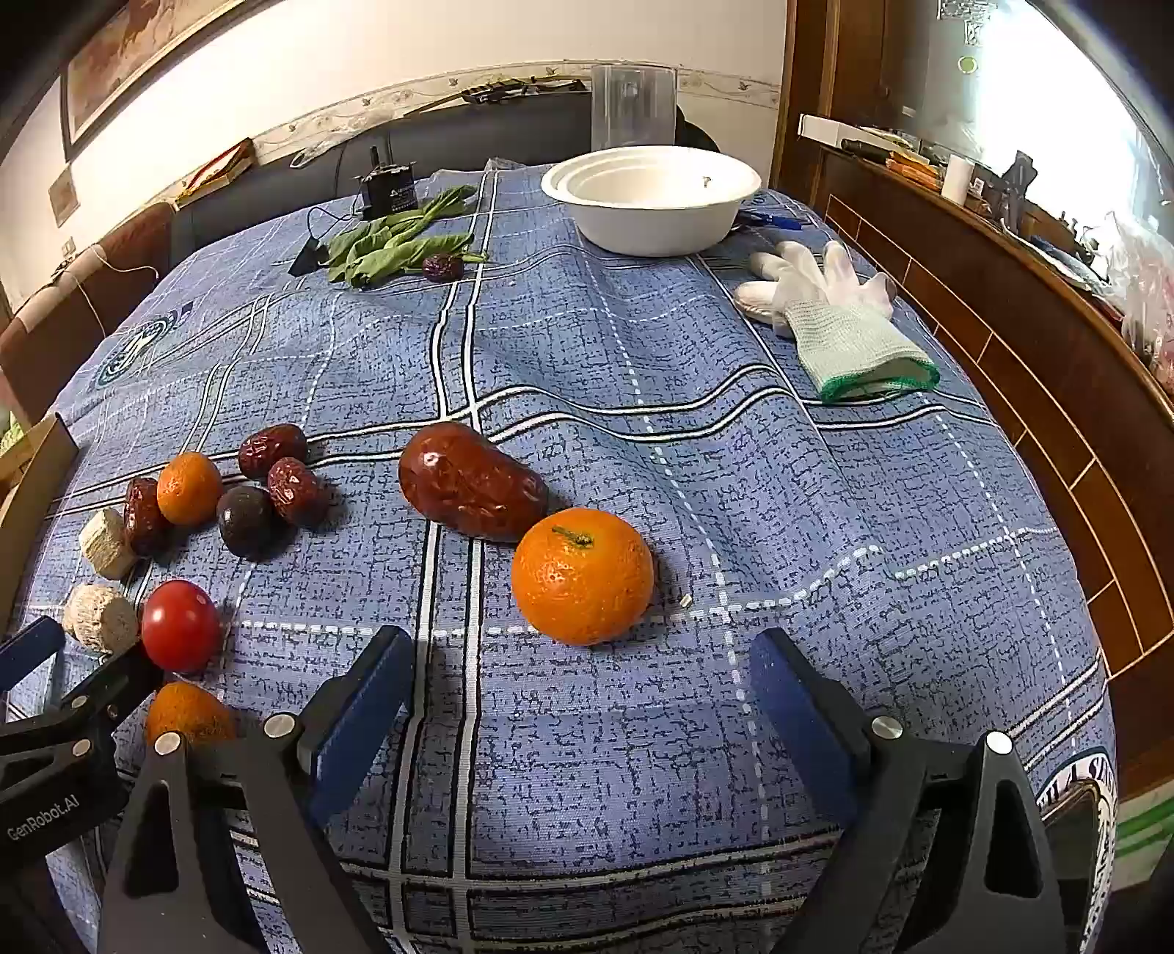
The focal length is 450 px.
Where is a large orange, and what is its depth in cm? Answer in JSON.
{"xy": [580, 577], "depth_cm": 10.0}
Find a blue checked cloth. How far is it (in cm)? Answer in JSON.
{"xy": [613, 796], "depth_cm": 8.5}
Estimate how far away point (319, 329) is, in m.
0.21
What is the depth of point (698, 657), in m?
0.11
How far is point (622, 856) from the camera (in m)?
0.07
